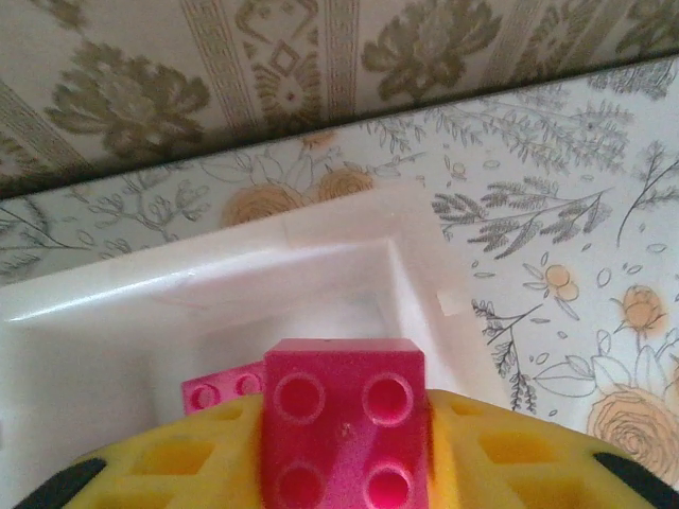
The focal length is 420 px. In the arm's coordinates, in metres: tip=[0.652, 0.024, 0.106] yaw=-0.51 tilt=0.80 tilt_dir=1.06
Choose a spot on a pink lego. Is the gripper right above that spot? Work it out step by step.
Pink lego: pixel (345, 429)
Going straight down, the gripper lands at: (347, 412)
Error right in the picture ~ -0.002 m
Error up in the picture ~ -0.003 m
Picture right, in the arm's axes = (cos(yaw), sin(yaw)) = (cos(-0.51), sin(-0.51)) = (0.873, -0.488)
Picture up, in the arm's axes = (-sin(yaw), cos(yaw)) = (0.488, 0.873)
Move = error right * picture right + error up * picture up = -0.002 * (0.873, -0.488) + (-0.003) * (0.488, 0.873) = (-0.003, -0.002) m
New position = tip + move = (0.652, 0.024) + (-0.003, -0.002) = (0.649, 0.022) m
Length of the move = sqrt((-0.003)**2 + (-0.002)**2) = 0.004 m
Lined up (within 0.02 m)? 0.004 < 0.02, so yes
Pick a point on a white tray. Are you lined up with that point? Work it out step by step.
White tray: pixel (102, 339)
Going straight down, the gripper lands at: (347, 412)
Error right in the picture ~ -0.071 m
Error up in the picture ~ 0.021 m
Picture right, in the arm's axes = (cos(yaw), sin(yaw)) = (cos(-0.51), sin(-0.51)) = (0.873, -0.488)
Picture up, in the arm's axes = (-sin(yaw), cos(yaw)) = (0.488, 0.873)
Move = error right * picture right + error up * picture up = -0.071 * (0.873, -0.488) + 0.021 * (0.488, 0.873) = (-0.052, 0.053) m
New position = tip + move = (0.652, 0.024) + (-0.052, 0.053) = (0.600, 0.077) m
Length of the move = sqrt((-0.052)**2 + 0.053**2) = 0.074 m
Lined up (within 0.02 m)? 0.074 >= 0.02, so no
